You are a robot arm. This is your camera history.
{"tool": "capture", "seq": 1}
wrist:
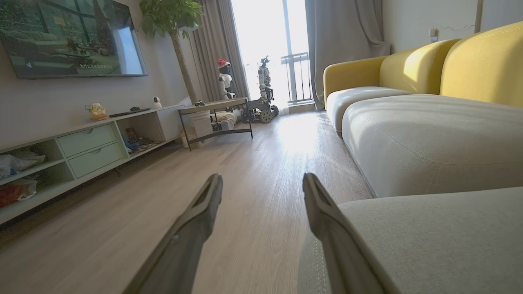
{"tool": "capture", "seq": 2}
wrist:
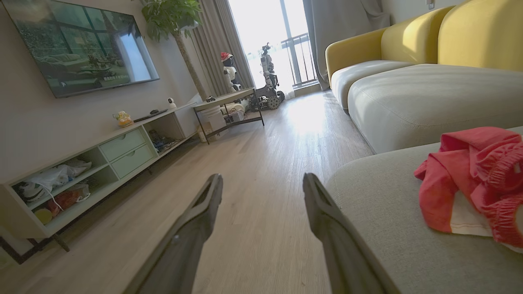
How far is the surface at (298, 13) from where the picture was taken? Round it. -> 346 cm
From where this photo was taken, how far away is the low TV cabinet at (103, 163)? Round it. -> 151 cm
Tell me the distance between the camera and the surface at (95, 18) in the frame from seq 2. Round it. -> 185 cm
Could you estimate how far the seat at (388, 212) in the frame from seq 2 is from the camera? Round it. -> 31 cm
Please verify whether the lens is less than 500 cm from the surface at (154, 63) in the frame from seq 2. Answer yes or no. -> Yes
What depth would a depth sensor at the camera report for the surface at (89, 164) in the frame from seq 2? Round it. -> 147 cm
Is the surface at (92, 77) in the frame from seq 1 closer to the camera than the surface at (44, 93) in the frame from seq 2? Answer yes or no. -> No
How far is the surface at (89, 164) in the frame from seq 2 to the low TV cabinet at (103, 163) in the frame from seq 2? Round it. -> 8 cm
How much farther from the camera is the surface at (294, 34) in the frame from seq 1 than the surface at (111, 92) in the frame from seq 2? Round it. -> 156 cm
